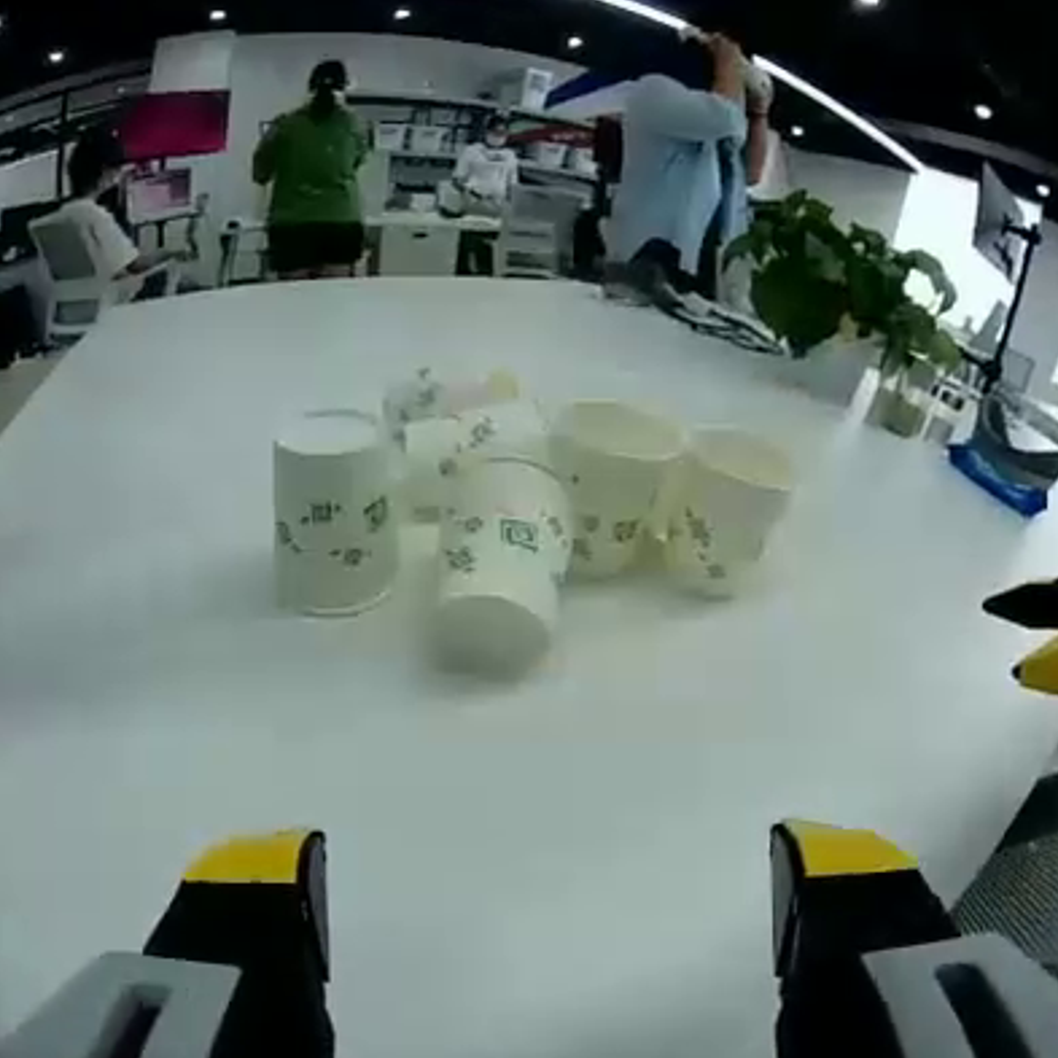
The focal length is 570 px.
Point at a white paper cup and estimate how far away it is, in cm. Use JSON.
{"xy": [504, 537], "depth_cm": 24.4}
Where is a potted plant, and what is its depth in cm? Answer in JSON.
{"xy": [827, 281], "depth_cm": 64.8}
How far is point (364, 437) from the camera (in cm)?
24.5
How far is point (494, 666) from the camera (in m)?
0.258
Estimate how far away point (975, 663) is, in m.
0.319
